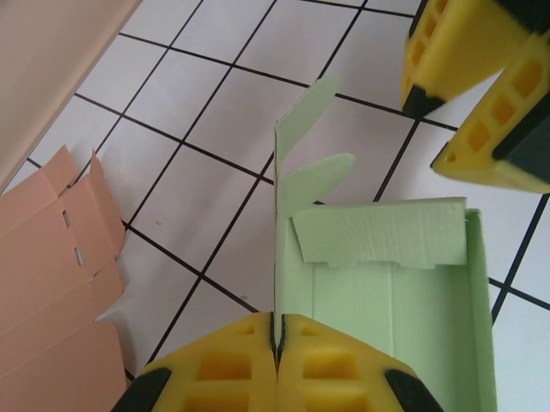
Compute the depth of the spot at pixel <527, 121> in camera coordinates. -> Along the camera's viewing axis, the spot at pixel <527, 121> is 10.3 cm out.
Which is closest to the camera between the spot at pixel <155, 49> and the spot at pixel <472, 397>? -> Out of the spot at pixel <155, 49> and the spot at pixel <472, 397>, closest to the camera is the spot at pixel <472, 397>.
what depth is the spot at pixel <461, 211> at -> Relative to the camera, the spot at pixel <461, 211> sits at a depth of 17.2 cm.
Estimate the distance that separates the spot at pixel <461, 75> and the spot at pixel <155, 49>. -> The vector from the spot at pixel <461, 75> to the spot at pixel <155, 49> has a length of 36.6 cm.
